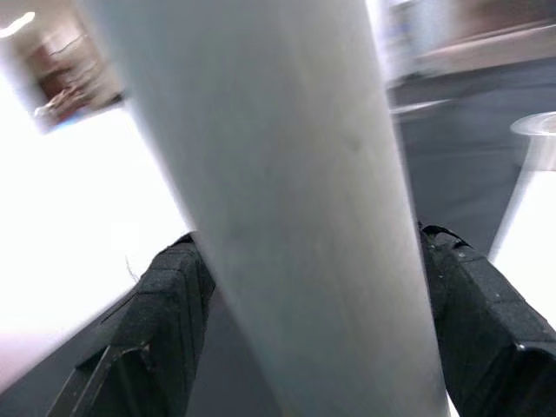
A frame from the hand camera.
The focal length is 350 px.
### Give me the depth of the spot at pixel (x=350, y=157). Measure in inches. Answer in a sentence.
In camera coordinates, the spot at pixel (x=350, y=157) has a depth of 2.2 inches.

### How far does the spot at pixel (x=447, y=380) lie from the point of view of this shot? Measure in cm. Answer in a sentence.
Relative to the camera, the spot at pixel (x=447, y=380) sits at a depth of 7.3 centimeters.

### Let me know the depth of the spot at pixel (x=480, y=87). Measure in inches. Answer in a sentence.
The spot at pixel (x=480, y=87) is at a depth of 34.1 inches.

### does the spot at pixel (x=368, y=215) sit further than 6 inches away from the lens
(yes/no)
No

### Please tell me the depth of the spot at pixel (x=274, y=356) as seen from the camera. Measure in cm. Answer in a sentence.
Along the camera's viewing axis, the spot at pixel (x=274, y=356) is 6.8 centimeters out.

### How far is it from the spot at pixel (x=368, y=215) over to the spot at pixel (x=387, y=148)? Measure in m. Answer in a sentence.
The distance of the spot at pixel (x=368, y=215) from the spot at pixel (x=387, y=148) is about 0.012 meters.

